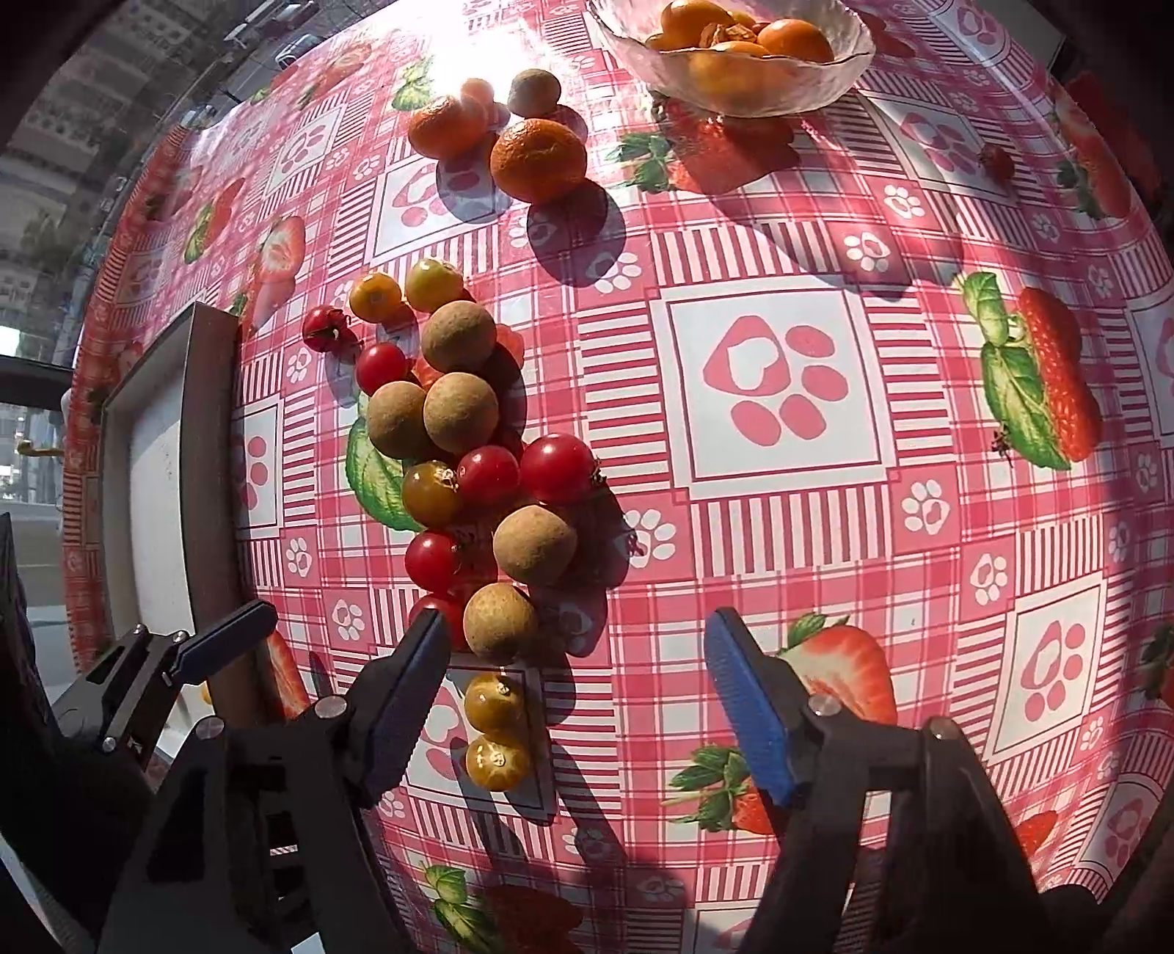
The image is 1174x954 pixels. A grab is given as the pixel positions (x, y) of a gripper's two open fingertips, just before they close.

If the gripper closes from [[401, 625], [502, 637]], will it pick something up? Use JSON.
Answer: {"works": false, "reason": "misses"}

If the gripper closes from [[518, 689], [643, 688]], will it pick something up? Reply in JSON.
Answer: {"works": false, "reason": "finger_hits_object"}

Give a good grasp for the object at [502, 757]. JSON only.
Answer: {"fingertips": [[452, 717], [561, 735]]}

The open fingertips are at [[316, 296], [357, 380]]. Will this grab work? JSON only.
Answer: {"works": true}

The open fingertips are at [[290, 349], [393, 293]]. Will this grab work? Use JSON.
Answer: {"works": false, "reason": "blocked"}

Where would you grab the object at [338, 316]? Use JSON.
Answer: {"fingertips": [[325, 384], [349, 285]]}

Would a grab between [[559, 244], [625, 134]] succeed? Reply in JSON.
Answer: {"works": false, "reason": "slips"}

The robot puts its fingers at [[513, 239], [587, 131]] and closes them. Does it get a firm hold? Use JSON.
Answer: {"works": true}

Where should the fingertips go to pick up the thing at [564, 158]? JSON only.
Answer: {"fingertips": [[482, 211], [616, 153]]}

